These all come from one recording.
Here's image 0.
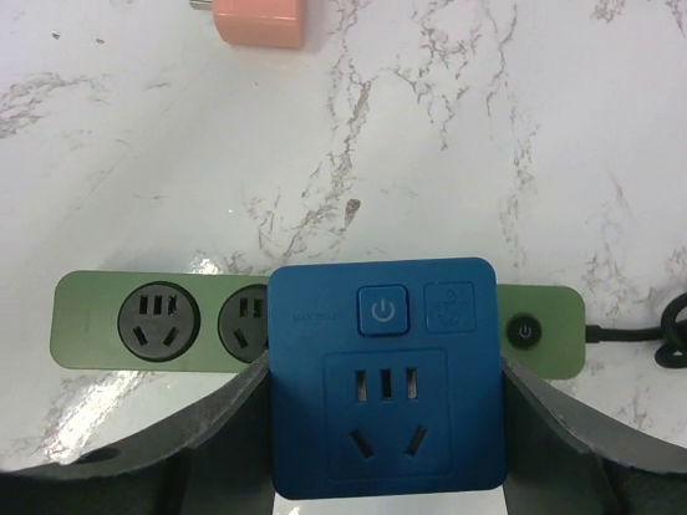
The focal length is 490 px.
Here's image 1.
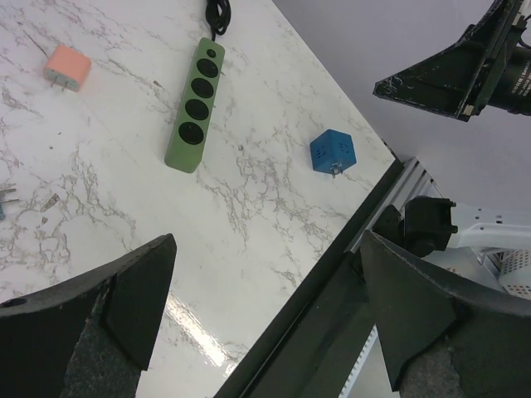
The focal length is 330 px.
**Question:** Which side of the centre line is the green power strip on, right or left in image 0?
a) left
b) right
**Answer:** a) left

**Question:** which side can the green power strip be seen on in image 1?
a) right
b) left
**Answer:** b) left

